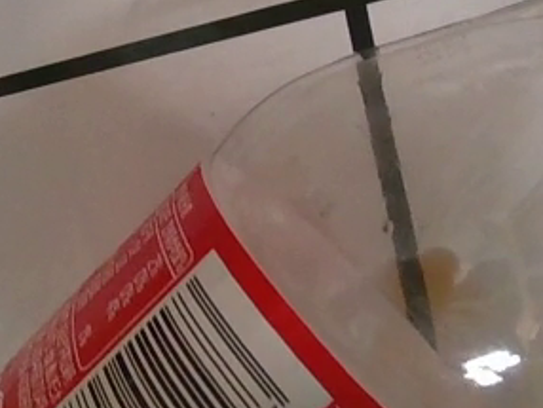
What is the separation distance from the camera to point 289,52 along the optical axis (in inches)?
5.30

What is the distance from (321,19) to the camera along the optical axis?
133 millimetres

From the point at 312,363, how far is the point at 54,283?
8.7 centimetres

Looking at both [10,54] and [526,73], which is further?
[10,54]

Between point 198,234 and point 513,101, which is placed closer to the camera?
point 198,234

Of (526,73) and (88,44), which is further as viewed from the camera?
(88,44)

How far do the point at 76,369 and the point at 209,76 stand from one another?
74 mm

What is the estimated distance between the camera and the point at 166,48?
0.140 m

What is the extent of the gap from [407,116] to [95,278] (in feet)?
0.207

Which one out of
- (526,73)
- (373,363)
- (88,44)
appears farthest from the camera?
(88,44)

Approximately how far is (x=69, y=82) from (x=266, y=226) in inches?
3.26

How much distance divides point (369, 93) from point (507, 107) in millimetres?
23

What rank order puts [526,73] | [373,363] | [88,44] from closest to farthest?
[373,363] < [526,73] < [88,44]

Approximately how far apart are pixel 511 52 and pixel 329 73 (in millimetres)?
31

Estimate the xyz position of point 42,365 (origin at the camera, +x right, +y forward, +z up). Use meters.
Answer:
(-0.024, 0.080, -0.017)

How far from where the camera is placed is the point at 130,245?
84 millimetres

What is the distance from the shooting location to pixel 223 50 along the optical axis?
0.451 feet

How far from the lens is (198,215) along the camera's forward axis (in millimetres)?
77

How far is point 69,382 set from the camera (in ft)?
0.251

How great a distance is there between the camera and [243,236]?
7.4 centimetres

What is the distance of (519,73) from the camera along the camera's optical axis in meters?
0.121

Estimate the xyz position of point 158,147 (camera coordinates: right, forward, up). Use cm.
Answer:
(-2.1, 14.0, 1.1)

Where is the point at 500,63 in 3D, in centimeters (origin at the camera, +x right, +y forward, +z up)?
(3.7, 12.2, 2.3)
